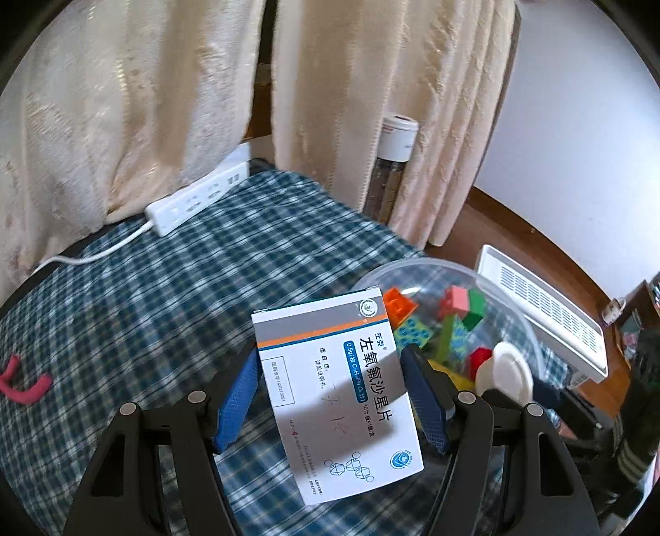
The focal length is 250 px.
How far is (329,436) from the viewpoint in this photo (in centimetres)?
9.7

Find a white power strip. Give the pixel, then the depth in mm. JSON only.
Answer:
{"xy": [197, 197], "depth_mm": 324}

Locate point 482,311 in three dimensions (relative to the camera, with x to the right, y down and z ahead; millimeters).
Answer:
(158, 33, 231)

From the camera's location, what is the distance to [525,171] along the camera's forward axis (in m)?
1.653

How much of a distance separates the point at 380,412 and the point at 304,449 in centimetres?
3.8

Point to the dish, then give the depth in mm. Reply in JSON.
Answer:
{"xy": [505, 372], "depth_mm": 145}

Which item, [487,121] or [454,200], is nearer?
[487,121]

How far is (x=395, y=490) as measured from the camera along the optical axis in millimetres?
139

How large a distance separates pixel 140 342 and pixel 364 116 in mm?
487

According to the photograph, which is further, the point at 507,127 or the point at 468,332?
the point at 507,127

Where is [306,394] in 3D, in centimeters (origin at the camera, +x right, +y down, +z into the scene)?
(-1.1, 5.0, 10.2)

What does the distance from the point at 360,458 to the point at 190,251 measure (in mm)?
295

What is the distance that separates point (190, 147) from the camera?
0.249 m

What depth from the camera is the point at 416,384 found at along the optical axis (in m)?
0.094

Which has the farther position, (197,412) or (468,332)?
(468,332)

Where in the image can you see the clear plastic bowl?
(421, 268)

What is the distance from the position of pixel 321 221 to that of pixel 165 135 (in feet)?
0.928

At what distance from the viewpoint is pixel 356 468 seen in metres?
0.093

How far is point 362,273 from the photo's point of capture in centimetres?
28.7

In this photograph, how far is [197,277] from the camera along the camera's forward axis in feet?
0.849
